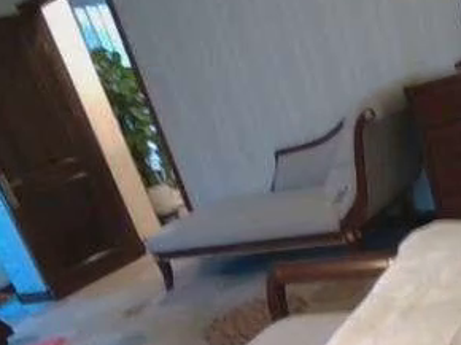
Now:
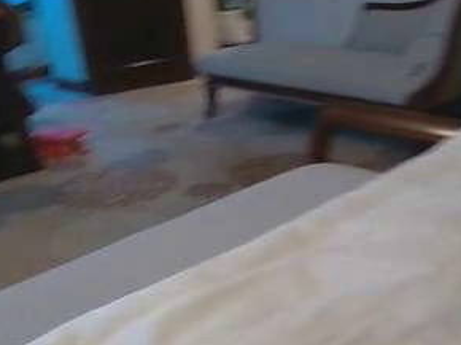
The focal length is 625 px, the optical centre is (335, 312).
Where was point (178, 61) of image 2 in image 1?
[125, 247]
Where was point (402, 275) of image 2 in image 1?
out of view
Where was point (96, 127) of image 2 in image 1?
[70, 331]
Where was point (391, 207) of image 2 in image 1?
out of view
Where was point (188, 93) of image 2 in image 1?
[143, 272]
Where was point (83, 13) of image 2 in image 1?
[31, 232]
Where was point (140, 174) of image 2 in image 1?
out of view
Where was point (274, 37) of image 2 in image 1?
[205, 200]
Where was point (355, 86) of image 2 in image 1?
[290, 226]
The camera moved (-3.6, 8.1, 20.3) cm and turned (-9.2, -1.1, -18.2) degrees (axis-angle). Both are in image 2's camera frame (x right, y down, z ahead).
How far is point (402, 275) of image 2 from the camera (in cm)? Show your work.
Same point in image 1: out of view, so can't triangulate
Depth by eye ≈ 73.6 cm
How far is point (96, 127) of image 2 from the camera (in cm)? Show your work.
Same point in image 1: (70, 331)
Lens distortion: small
With the camera's turn undone = (70, 331) rotated by (9.2, 1.1, 18.2) degrees = (102, 149)
Parallax in y = 149 − 127 = 22 px
Pixels from centre = 149 − 312 = -163 px
Depth = (focal length × move down − pixels from centre × move ahead) ÷ parallax = (625 × 8.1 − (-163) × 20.3) ÷ 22 = (5062.5 − (-3308.9)) ÷ 22 = 8371.4 ÷ 22 = 380.5 cm
